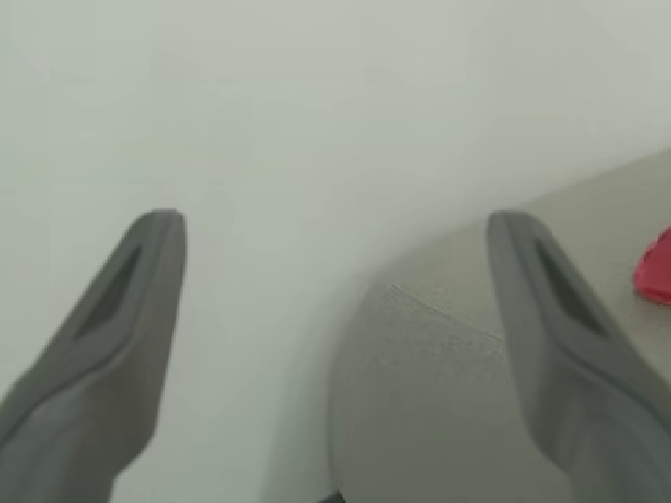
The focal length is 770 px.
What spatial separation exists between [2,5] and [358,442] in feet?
1.455

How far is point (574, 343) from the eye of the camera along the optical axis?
0.273 ft

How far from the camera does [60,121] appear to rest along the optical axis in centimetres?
51.2

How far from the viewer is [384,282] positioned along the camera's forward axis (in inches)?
26.20

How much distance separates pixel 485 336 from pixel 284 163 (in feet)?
0.689

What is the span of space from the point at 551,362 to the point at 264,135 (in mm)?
548

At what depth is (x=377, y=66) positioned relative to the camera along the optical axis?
2.174ft

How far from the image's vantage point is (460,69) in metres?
0.728

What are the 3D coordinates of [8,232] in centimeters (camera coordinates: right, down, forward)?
(-21.6, -1.2, 51.9)

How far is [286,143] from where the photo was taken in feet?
2.071

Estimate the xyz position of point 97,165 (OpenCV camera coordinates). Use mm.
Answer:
(-165, -59, 540)

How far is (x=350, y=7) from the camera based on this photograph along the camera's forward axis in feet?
2.044

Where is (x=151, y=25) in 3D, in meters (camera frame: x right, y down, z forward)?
(-0.128, -0.155, 0.524)

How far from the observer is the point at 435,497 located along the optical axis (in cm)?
61.9

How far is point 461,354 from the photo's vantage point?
58.0 cm

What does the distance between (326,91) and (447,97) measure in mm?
148

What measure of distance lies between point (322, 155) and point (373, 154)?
59 mm

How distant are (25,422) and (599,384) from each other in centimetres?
5.4
